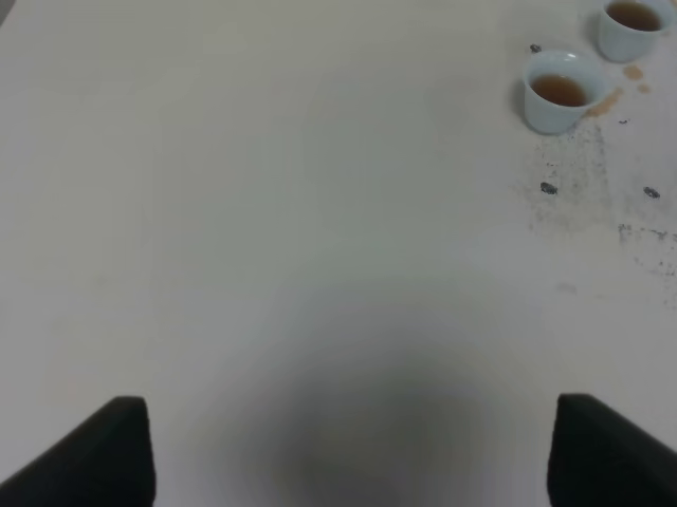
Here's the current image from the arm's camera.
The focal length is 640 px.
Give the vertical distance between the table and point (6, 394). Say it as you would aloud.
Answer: Zero centimetres.
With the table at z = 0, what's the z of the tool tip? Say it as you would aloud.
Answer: Twenty-two centimetres.
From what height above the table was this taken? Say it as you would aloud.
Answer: Thirty-four centimetres.
